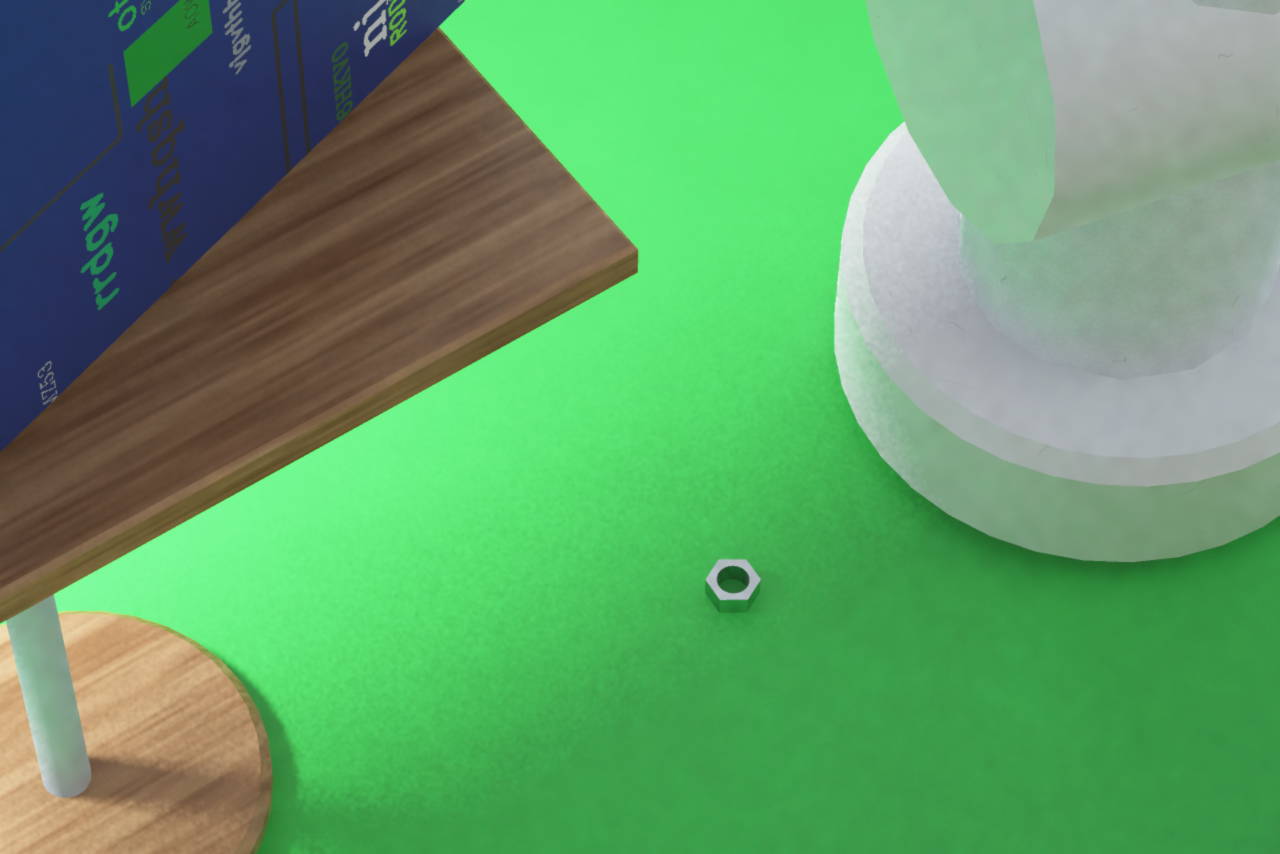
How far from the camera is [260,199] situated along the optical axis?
588mm

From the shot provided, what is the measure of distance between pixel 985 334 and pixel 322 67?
7.85 inches

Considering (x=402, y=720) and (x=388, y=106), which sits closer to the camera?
(x=388, y=106)

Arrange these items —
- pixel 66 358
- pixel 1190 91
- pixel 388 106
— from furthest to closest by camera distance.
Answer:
1. pixel 1190 91
2. pixel 388 106
3. pixel 66 358

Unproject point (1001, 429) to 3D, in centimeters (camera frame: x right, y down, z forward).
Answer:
(7.1, 0.0, 72.5)

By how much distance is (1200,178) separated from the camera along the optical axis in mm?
668

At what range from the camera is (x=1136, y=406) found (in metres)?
0.73

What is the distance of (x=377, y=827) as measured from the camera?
710 millimetres

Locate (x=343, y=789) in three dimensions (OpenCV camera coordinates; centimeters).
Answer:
(-5.8, 7.0, 71.5)

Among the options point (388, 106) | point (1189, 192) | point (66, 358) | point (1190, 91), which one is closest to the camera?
point (66, 358)

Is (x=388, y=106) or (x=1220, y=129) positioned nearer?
(x=388, y=106)

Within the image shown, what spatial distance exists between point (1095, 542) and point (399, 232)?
0.21m

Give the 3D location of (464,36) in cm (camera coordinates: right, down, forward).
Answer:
(-3.9, -8.8, 82.8)

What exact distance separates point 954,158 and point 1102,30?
6.2 centimetres

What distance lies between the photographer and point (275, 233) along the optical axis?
1.921 feet

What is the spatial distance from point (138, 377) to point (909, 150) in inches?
9.57

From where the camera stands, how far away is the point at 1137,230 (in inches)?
27.34

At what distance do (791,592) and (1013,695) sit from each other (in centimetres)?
5.0

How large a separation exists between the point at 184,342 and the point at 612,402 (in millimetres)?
208

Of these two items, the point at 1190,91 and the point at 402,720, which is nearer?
the point at 1190,91

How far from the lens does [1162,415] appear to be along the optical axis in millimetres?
727

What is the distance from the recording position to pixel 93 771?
2.321 ft

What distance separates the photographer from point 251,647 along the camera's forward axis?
734 millimetres
